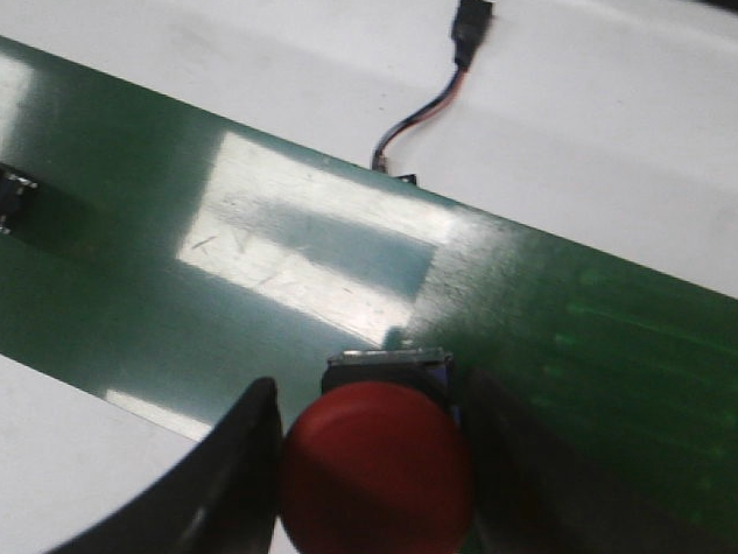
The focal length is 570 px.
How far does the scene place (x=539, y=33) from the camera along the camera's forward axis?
339 mm

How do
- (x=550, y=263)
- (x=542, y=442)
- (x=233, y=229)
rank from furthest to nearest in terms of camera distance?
(x=233, y=229) → (x=550, y=263) → (x=542, y=442)

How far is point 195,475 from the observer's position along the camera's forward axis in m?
0.080

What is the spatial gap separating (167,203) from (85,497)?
186 millimetres

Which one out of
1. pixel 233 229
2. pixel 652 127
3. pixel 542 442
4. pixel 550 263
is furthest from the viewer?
pixel 652 127

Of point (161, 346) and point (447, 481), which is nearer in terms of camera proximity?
point (447, 481)

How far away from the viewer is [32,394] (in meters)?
0.341

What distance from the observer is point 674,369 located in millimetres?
241

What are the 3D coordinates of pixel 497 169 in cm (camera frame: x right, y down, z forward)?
(7.5, -6.2, 33.0)

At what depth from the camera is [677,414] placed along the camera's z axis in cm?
24.0

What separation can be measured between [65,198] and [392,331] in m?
0.172

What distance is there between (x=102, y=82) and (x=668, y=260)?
31.1 centimetres

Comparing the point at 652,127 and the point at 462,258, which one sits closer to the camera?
the point at 462,258

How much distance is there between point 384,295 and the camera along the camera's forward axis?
10.24 inches

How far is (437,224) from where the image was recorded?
0.260 meters

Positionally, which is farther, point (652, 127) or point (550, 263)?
point (652, 127)

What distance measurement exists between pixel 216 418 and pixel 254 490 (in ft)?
0.609

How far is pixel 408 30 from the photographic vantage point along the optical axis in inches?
13.69

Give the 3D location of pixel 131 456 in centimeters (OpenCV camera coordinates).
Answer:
(-13.8, 10.4, 33.8)

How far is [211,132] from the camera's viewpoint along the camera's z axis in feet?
0.910

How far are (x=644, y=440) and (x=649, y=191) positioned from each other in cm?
14.7

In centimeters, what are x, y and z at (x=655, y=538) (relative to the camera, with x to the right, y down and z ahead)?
(3.0, 2.8, 6.2)

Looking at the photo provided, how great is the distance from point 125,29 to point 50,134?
0.116m
